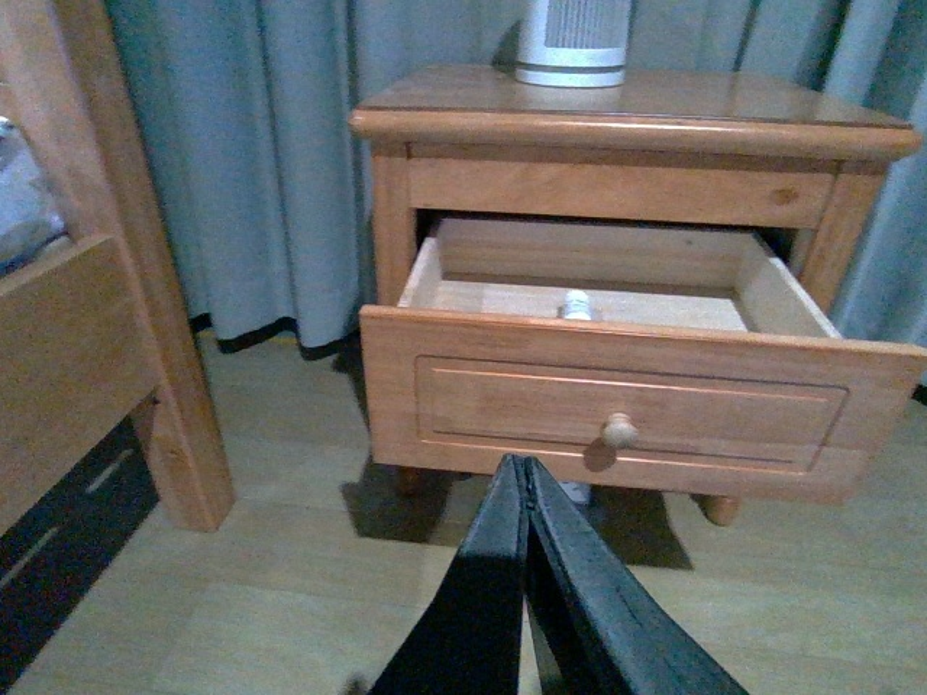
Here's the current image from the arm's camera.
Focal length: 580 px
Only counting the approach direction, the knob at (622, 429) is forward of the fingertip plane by 0.243 m.
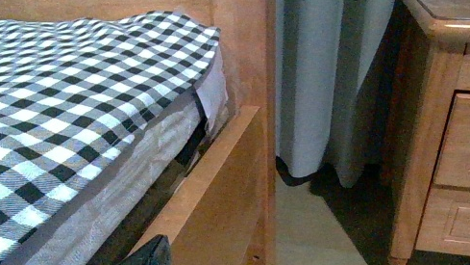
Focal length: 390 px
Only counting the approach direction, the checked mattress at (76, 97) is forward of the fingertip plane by 0.160 m.
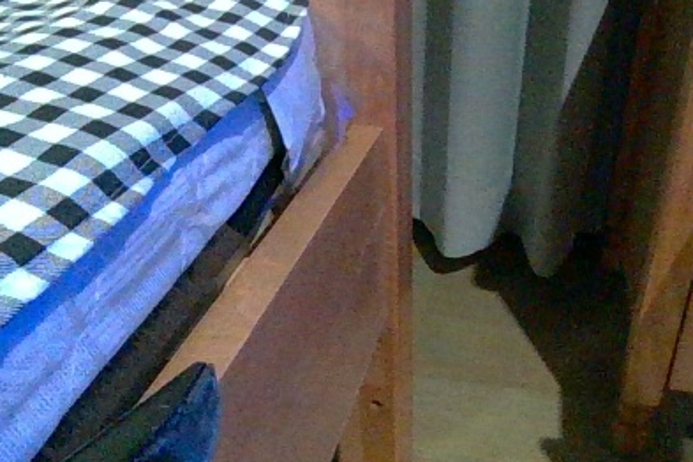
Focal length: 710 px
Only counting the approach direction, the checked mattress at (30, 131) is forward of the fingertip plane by 0.144 m.
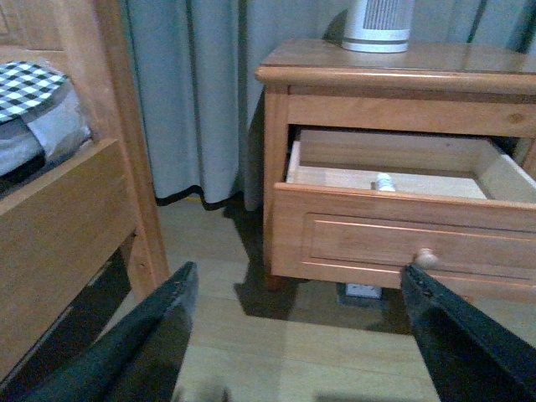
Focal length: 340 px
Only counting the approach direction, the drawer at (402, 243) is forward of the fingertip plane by 0.246 m.
